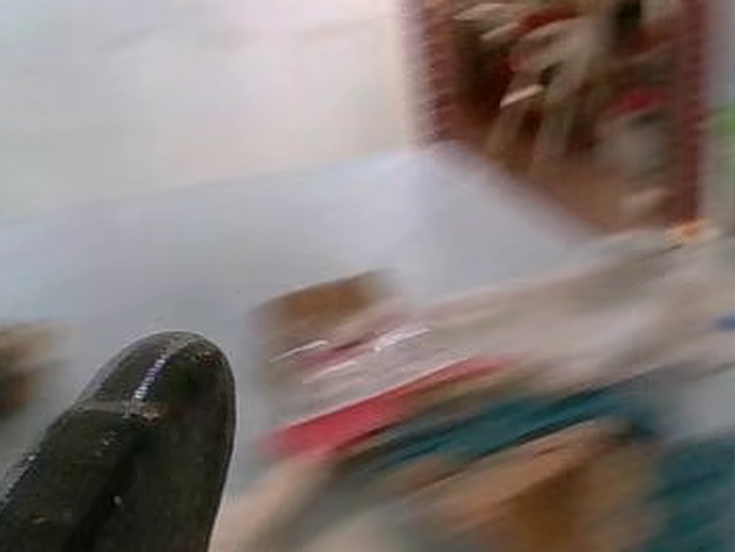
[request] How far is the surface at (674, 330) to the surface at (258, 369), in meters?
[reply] My estimate is 0.230 meters.
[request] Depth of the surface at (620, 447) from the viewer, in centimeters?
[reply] I'd estimate 30.5 centimeters.
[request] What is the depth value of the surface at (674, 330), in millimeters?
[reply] Maybe 428 millimeters.
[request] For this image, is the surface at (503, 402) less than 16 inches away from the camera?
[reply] yes
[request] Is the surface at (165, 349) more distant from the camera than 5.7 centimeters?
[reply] yes
